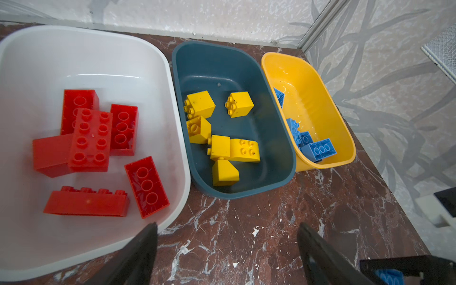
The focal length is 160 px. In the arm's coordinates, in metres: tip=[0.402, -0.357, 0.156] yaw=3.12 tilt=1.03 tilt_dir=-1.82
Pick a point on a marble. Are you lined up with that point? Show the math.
Marble: pixel (227, 241)
Going straight down, the gripper lands at: (187, 237)
Gap right in the image ≈ 0.054 m
Gap up in the image ≈ -0.005 m
Image right, in the arm's axes = (cos(yaw), sin(yaw)) = (cos(3.12), sin(3.12)) = (-1.000, 0.022)
Image up, in the arm's axes = (-sin(yaw), cos(yaw)) = (-0.022, -1.000)
Move = gap right · image right + gap up · image up = 0.054 · (-1.000, 0.022) + (-0.005) · (-0.022, -1.000) = (-0.054, 0.006) m
New position = tip + move = (0.402, -0.357) + (-0.054, 0.006) = (0.348, -0.351) m
Distance to move = √((-0.054)² + 0.006²) = 0.054 m
Lined up (within 0.02 m)? 0.054 ≥ 0.02, so no
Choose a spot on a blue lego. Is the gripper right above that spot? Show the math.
Blue lego: pixel (317, 150)
Going straight down, the gripper lands at: (187, 237)
Gap right in the image ≈ 0.218 m
Gap up in the image ≈ 0.132 m
Image right, in the arm's axes = (cos(yaw), sin(yaw)) = (cos(3.12), sin(3.12)) = (-1.000, 0.022)
Image up, in the arm's axes = (-sin(yaw), cos(yaw)) = (-0.022, -1.000)
Move = gap right · image right + gap up · image up = 0.218 · (-1.000, 0.022) + 0.132 · (-0.022, -1.000) = (-0.221, -0.127) m
New position = tip + move = (0.402, -0.357) + (-0.221, -0.127) = (0.181, -0.484) m
Distance to move = √((-0.221)² + (-0.127)²) = 0.255 m
Lined up (within 0.02 m)? 0.255 ≥ 0.02, so no
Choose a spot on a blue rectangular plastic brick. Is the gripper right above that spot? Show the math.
Blue rectangular plastic brick: pixel (304, 138)
Going straight down, the gripper lands at: (187, 237)
Gap right in the image ≈ 0.218 m
Gap up in the image ≈ 0.169 m
Image right, in the arm's axes = (cos(yaw), sin(yaw)) = (cos(3.12), sin(3.12)) = (-1.000, 0.022)
Image up, in the arm's axes = (-sin(yaw), cos(yaw)) = (-0.022, -1.000)
Move = gap right · image right + gap up · image up = 0.218 · (-1.000, 0.022) + 0.169 · (-0.022, -1.000) = (-0.222, -0.164) m
New position = tip + move = (0.402, -0.357) + (-0.222, -0.164) = (0.180, -0.521) m
Distance to move = √((-0.222)² + (-0.164)²) = 0.276 m
Lined up (within 0.02 m)? 0.276 ≥ 0.02, so no
